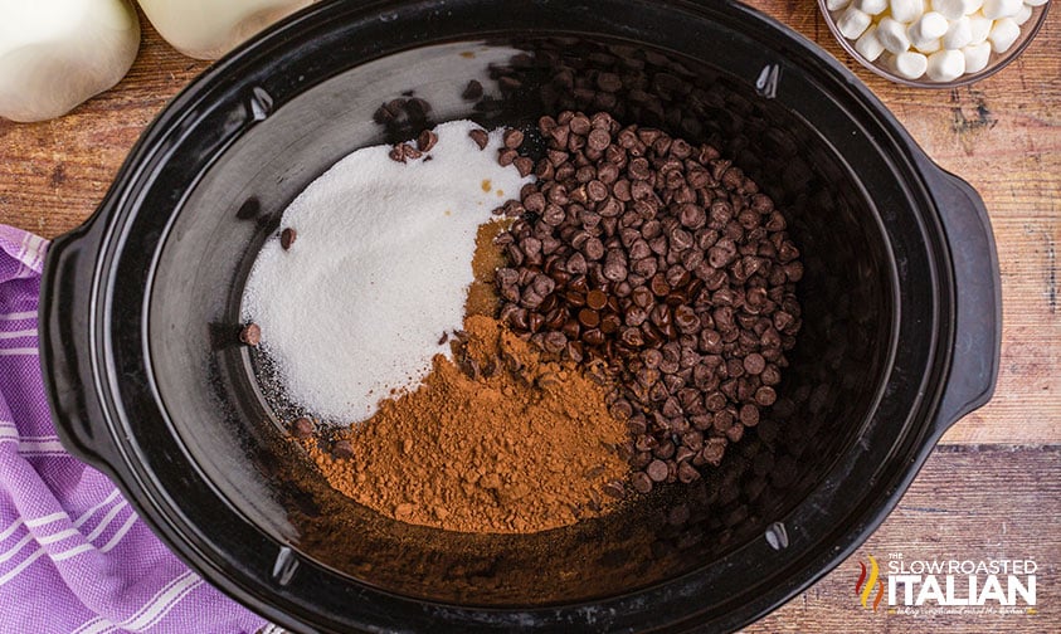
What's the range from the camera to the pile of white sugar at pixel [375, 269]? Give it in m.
0.561 metres from the camera.

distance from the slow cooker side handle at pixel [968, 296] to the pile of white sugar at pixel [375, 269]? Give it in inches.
Estimated: 9.9 inches.

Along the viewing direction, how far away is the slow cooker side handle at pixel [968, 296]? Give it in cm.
51.5 centimetres from the camera.

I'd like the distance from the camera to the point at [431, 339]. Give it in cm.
Maybe 56.3 centimetres.

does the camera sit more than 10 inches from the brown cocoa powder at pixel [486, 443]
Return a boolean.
true

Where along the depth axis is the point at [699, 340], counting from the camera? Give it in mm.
Depth: 564 millimetres.

